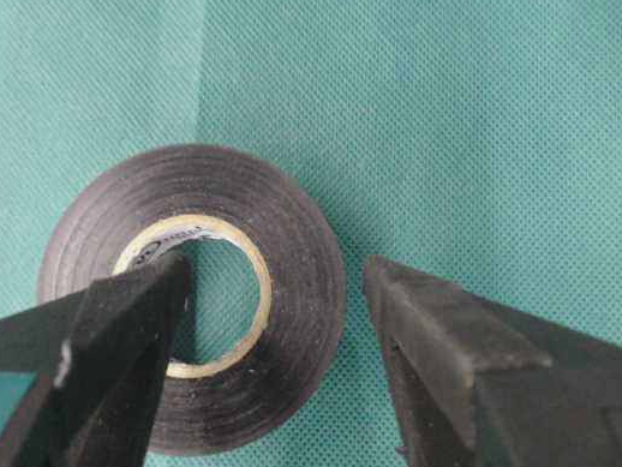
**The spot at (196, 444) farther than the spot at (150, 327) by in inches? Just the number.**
1.7

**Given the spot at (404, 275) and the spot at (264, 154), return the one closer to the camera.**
spot at (404, 275)

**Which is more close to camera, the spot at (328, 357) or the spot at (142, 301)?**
spot at (142, 301)

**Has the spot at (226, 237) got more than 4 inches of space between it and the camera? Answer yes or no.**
Yes

